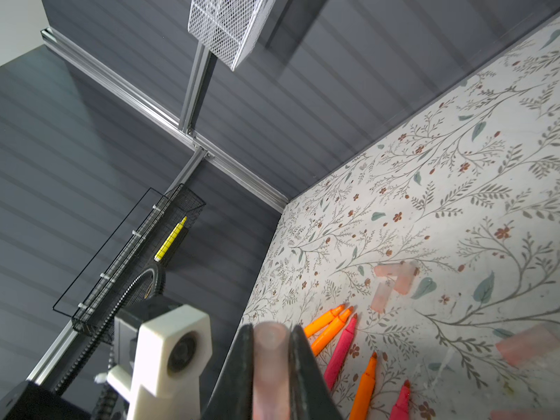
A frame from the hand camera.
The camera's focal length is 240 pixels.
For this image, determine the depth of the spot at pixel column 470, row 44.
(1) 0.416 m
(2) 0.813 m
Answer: 1
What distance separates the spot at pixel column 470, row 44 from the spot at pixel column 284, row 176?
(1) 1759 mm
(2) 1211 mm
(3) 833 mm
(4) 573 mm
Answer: 4
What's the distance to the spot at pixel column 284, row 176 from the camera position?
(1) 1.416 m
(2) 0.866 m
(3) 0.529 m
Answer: 2
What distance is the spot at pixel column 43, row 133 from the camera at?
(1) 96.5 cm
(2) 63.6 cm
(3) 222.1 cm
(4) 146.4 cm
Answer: 2
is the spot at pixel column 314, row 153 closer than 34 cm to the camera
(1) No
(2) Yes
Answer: 1
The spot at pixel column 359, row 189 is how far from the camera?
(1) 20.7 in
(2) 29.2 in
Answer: 1
